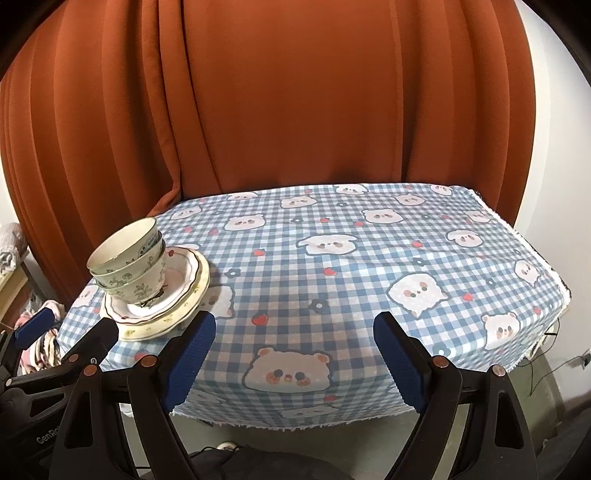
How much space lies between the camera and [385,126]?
573mm

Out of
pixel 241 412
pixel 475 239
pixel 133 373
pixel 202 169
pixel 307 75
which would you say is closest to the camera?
pixel 133 373

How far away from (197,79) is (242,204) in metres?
0.410

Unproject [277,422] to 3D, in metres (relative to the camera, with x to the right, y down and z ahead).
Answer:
(-0.025, 0.261, 0.279)

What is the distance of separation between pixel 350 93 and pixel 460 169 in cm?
50.2

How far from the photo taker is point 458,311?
275 millimetres

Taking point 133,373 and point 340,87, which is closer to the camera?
point 133,373

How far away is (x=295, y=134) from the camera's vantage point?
601 millimetres

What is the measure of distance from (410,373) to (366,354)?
19.6cm

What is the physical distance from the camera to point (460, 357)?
0.726ft

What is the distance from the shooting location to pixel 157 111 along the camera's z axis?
1.545 ft

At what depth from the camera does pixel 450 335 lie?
24.5 cm

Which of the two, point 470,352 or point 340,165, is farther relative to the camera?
point 340,165

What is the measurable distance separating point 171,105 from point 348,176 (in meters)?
0.593

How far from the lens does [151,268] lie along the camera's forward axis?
252mm

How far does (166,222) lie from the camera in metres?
0.584

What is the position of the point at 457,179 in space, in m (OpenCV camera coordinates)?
(0.620, -0.280, 0.668)

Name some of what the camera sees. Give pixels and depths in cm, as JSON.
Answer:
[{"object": "plates", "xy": [188, 297], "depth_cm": 28.2}]
